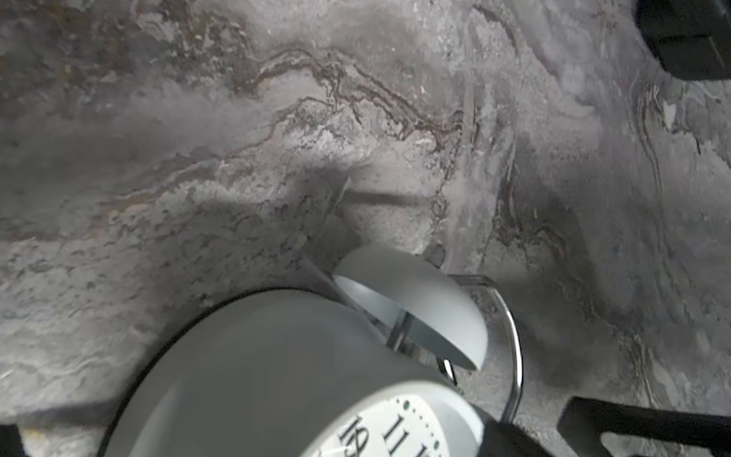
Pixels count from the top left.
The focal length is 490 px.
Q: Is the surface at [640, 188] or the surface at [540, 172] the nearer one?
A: surface at [540, 172]
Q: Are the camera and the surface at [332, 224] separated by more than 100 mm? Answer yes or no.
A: Yes
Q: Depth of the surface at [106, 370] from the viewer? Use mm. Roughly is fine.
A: 129
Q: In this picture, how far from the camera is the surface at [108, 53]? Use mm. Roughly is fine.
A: 120
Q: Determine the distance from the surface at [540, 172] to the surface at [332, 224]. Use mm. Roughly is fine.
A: 141
